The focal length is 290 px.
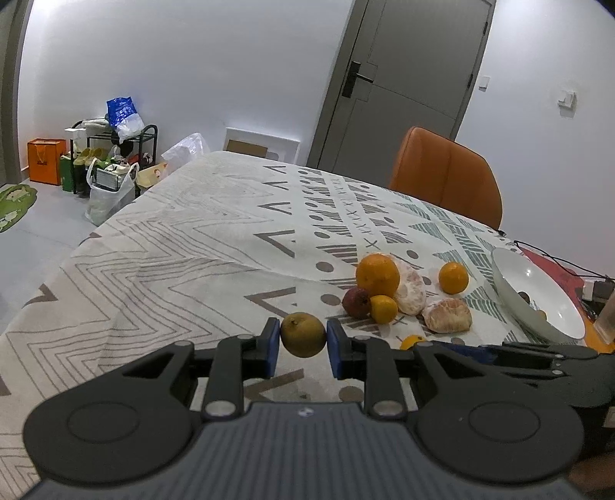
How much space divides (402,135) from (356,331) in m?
1.715

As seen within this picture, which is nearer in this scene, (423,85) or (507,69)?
(507,69)

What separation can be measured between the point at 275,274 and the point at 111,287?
0.144 meters

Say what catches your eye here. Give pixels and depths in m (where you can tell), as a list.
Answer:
- white bowl (538, 296): 0.362 m
- orange chair (446, 173): 0.833 m
- red mat (553, 265)
- dull yellow-green round fruit (303, 334): 0.134 m
- shoe rack (111, 154): 1.423 m

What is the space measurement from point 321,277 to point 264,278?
0.058 meters

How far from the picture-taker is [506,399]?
5.3cm

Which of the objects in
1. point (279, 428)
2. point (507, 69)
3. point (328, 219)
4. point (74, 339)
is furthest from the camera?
point (507, 69)

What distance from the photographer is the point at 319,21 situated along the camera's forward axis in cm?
123.0

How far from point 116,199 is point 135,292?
1.497m

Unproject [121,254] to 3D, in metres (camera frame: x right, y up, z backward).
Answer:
(-0.163, 0.002, -0.217)

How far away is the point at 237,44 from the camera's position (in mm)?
1296

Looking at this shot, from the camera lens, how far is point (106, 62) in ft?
4.002

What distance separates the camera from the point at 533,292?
36.9 centimetres

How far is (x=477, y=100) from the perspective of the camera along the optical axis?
1360mm

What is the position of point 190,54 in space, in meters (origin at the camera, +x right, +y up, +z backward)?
(-0.689, 1.213, -1.302)

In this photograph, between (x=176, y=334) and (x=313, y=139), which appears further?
(x=313, y=139)

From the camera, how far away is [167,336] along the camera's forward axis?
169mm

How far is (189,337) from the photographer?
17.4 cm
